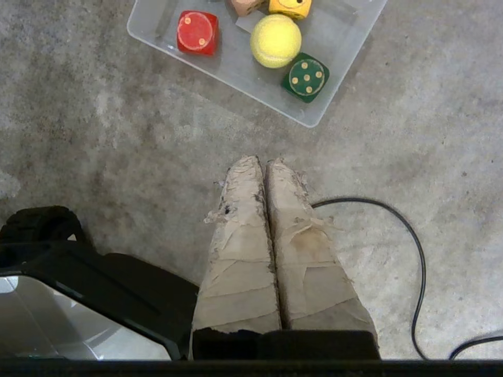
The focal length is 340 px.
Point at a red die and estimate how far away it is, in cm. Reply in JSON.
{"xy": [198, 22], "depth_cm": 41.9}
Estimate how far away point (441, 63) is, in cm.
46.1
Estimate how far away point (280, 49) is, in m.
0.42
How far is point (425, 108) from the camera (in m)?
0.48
